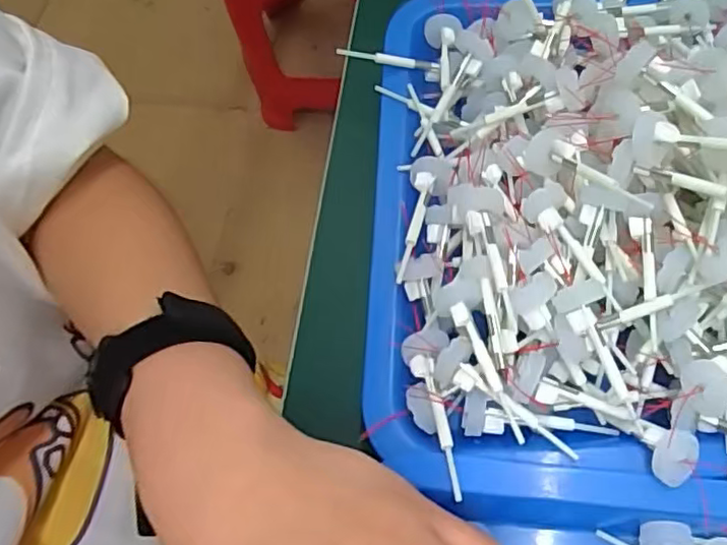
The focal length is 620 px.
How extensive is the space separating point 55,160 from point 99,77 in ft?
0.17

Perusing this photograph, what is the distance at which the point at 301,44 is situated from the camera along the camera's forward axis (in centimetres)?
136.6

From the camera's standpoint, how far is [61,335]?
1.404ft

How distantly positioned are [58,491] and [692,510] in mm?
351

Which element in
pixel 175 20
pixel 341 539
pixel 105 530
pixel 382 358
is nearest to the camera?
pixel 341 539

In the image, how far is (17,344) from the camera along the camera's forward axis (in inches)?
14.70

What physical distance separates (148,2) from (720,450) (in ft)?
5.24

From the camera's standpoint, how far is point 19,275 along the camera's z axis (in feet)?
1.21

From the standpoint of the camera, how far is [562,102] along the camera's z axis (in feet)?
0.87

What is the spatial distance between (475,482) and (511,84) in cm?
18.7

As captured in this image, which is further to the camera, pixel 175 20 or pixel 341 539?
pixel 175 20

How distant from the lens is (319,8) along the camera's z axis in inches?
49.83

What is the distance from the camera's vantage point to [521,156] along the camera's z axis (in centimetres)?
27.6

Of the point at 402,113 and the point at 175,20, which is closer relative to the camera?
the point at 402,113

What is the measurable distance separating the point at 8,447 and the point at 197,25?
4.205 ft

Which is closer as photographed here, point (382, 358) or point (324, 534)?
point (324, 534)

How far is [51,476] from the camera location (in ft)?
1.33

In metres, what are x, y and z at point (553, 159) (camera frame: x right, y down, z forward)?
(0.085, -0.050, 0.260)

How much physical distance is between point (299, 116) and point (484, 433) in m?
1.04

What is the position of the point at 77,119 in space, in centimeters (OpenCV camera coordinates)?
(-13.6, -8.0, 34.8)

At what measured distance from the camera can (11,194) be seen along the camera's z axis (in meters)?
0.34

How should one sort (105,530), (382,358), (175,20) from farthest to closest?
(175,20) → (105,530) → (382,358)

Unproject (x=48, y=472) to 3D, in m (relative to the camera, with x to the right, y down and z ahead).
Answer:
(-0.160, 0.102, 0.406)
